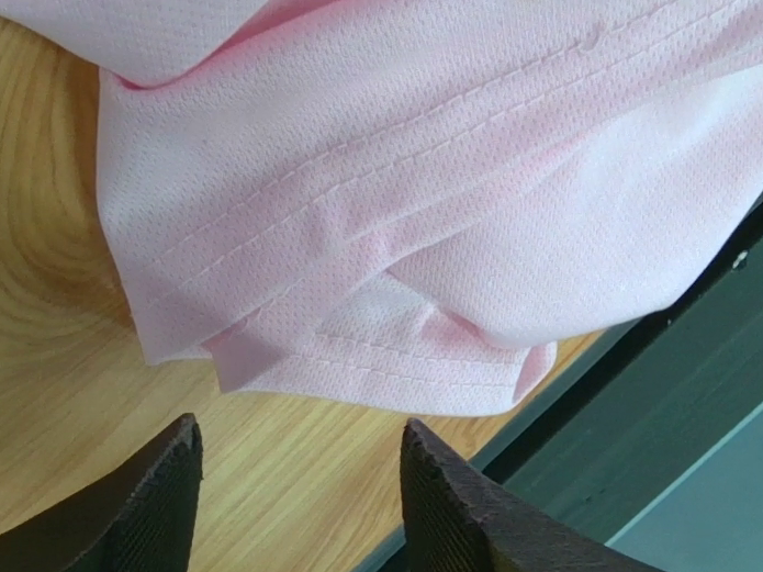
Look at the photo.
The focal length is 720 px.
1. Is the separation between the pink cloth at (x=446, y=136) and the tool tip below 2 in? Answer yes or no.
No
